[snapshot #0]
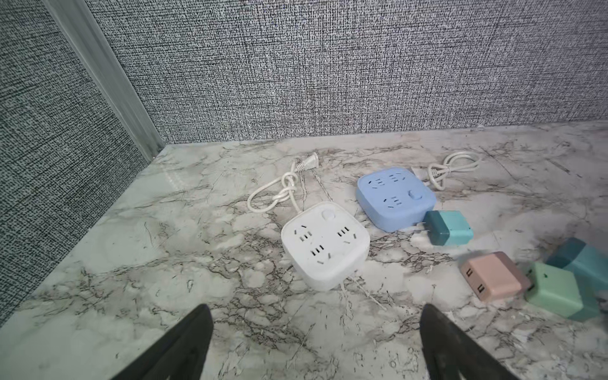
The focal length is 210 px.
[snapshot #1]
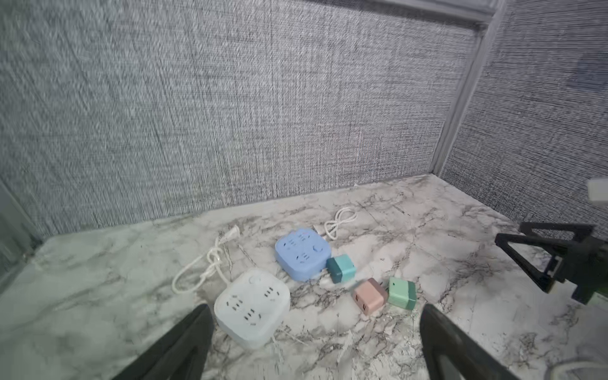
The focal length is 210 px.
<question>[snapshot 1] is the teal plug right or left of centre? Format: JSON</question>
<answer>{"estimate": "right"}</answer>
